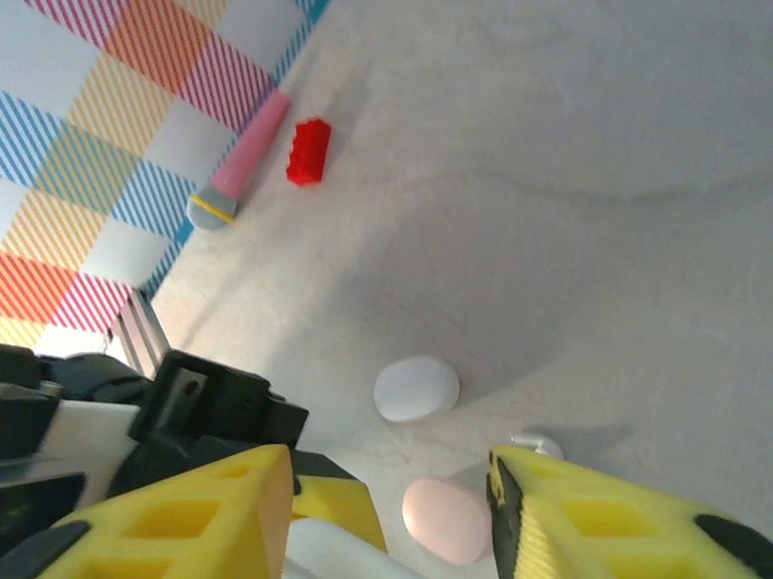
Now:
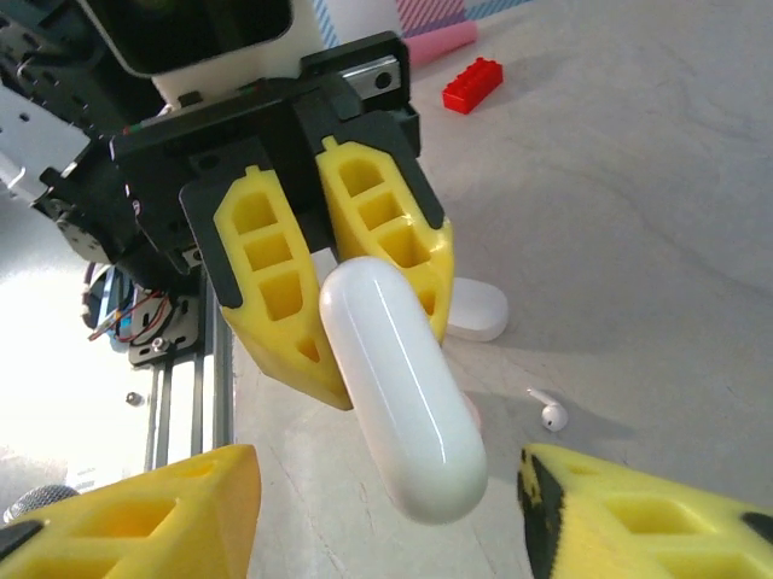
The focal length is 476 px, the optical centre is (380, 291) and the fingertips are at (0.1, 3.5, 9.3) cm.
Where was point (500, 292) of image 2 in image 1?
[431, 359]
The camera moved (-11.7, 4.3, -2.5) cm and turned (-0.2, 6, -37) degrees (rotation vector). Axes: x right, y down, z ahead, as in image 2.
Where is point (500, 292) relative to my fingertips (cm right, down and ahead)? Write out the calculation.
In image 1: (431, 359)
Lens distortion: small
With the camera's turn undone = (431, 359) rotated by (0.2, -6, 37) degrees = (334, 359)
Shift in x = 334 - 500 = -166 px
Pixels from centre = 334 - 380 = -46 px
Depth = (focal length * move right - pixels from centre * move ahead) / shift = (476 * (-11.7) - (-46) * (-2.5)) / (-166) = (-5569.2 - 115) / (-166) = -5684.2 / (-166) = 34.2 cm
Right of the camera = (x - centre x) * depth / focal length = (500 - 380) * 34.2 / 476 = 8.6 cm
Down from the camera = (y - centre y) * depth / focal length = (292 - 291) * 34.2 / 476 = 0.1 cm
Offset = (right, down, depth) - fingertips = (8.6, 0.1, 34.2) - (0.1, 3.5, 9.3) = (8.5, -3.4, 24.9) cm
Between the fingers? no
